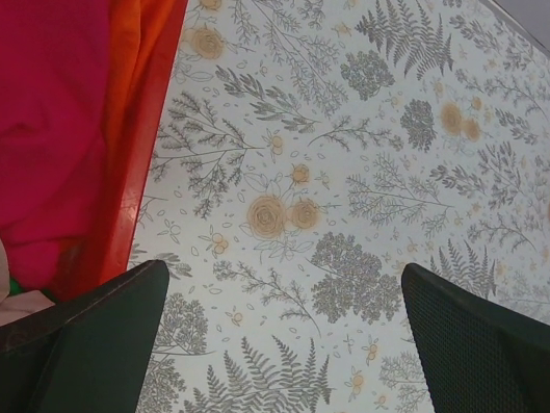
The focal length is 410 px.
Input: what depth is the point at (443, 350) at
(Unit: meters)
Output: around 0.107 meters
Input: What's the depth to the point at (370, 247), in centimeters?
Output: around 43.1 centimeters
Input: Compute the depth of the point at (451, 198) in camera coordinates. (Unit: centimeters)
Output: around 49.7 centimeters
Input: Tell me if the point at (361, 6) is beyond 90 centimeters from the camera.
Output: no
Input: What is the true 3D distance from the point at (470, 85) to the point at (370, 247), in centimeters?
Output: around 26.9 centimeters
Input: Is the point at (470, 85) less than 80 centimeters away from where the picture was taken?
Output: yes
